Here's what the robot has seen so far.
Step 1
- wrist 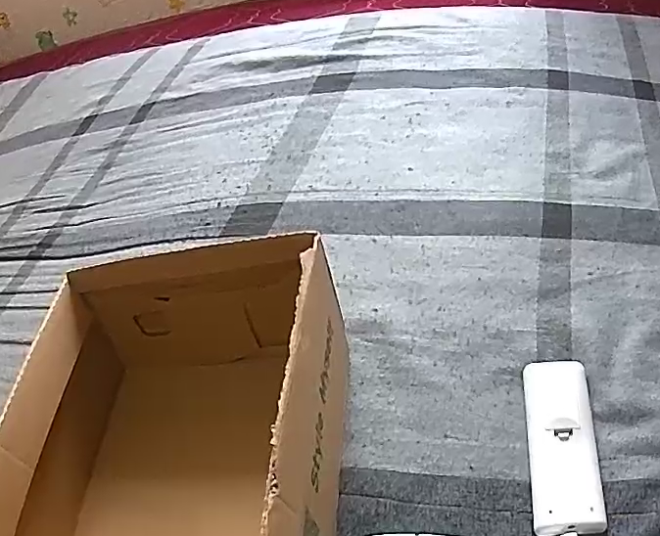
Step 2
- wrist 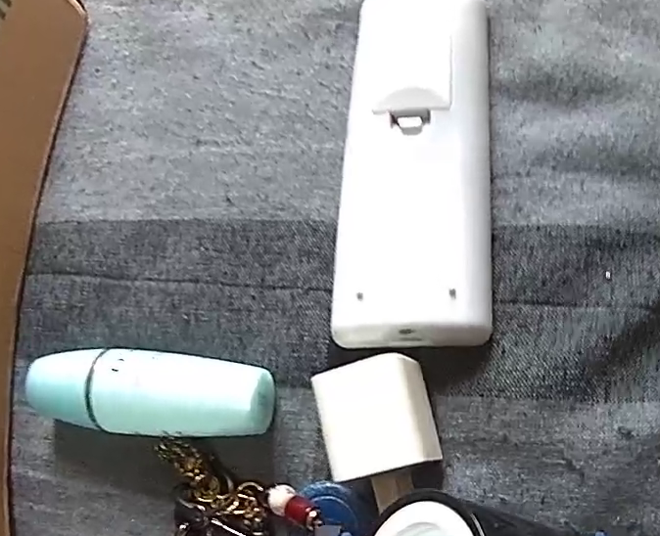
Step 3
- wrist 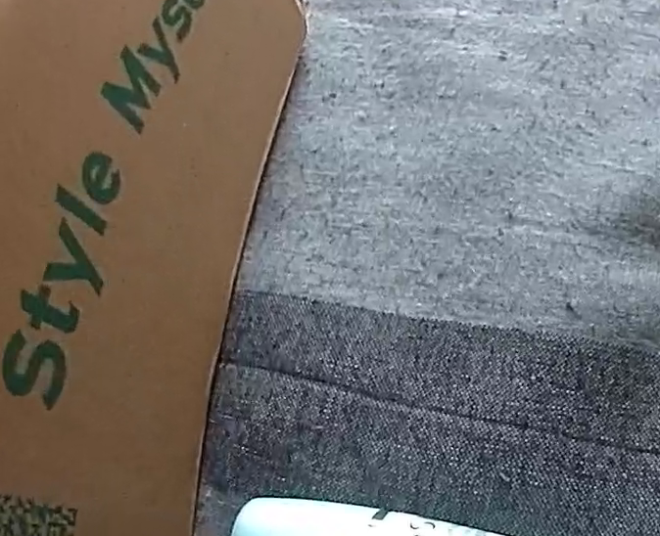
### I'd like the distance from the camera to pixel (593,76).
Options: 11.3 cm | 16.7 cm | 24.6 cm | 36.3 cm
16.7 cm

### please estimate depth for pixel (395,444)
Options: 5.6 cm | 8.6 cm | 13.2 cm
13.2 cm

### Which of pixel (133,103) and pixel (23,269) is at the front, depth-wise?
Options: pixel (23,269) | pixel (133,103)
pixel (23,269)

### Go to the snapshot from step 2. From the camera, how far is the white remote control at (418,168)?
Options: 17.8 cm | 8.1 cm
17.8 cm

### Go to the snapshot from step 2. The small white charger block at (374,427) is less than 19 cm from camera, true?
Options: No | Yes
Yes

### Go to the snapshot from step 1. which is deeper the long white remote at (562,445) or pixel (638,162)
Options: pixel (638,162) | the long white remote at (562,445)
pixel (638,162)

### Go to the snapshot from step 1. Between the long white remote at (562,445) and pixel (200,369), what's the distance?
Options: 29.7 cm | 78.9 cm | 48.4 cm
29.7 cm

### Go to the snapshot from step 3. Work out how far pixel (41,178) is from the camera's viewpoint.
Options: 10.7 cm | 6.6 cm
10.7 cm

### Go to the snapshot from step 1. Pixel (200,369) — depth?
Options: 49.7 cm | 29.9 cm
49.7 cm

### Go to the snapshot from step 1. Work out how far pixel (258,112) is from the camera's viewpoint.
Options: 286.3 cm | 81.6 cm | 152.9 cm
81.6 cm

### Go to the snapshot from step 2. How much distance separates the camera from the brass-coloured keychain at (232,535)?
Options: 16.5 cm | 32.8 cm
16.5 cm

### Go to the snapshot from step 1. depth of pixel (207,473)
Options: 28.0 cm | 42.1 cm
42.1 cm

